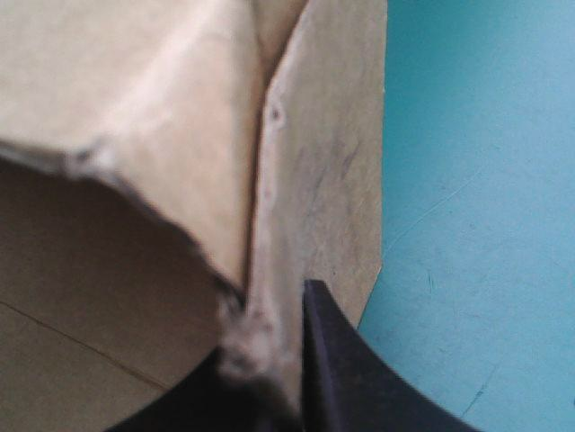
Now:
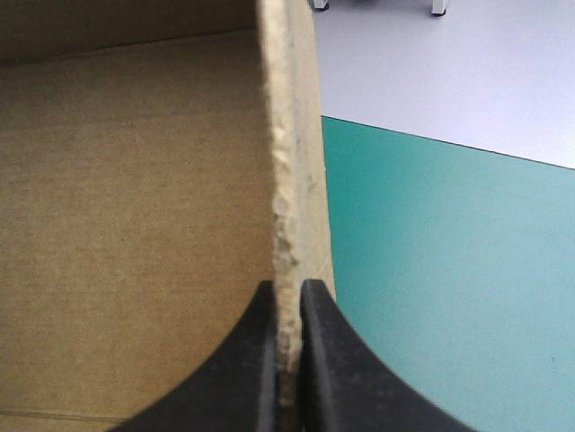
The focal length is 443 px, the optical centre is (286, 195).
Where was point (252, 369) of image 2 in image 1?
on the gripper
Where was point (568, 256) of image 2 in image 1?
out of view
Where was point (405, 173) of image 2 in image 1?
out of view
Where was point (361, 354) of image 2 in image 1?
on the gripper
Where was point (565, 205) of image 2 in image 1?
out of view
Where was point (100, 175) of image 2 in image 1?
out of view
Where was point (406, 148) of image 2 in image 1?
out of view
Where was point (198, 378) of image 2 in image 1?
on the gripper
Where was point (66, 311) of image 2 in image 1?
out of view
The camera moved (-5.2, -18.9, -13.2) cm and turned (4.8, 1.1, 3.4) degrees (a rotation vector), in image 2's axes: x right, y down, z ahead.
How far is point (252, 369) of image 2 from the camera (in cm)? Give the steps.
In image 1: it moves with the camera, so can't triangulate
Depth by eye ~ 7.6 cm
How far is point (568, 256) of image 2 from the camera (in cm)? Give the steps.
In image 1: out of view, so can't triangulate
Depth by eye ~ 43.6 cm
